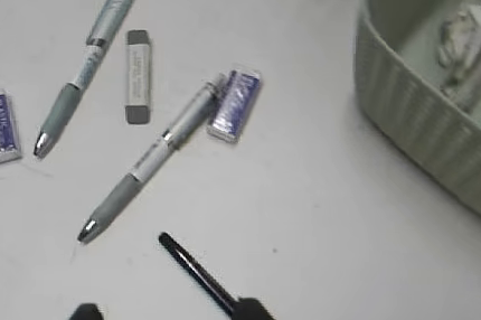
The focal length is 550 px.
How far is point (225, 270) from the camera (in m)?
0.335
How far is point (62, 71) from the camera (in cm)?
38.1
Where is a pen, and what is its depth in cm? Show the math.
Location: (205, 102)
Opposite edges: (82, 242), (224, 80)
Size in pixels = √((224 − 82)² + (242 − 80)²) = 215 px
Real size ≈ 14.0 cm
Depth = focal length × real size / size in pixels = 550 × 14.0 / 215 = 35.8 cm
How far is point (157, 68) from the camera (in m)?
0.373
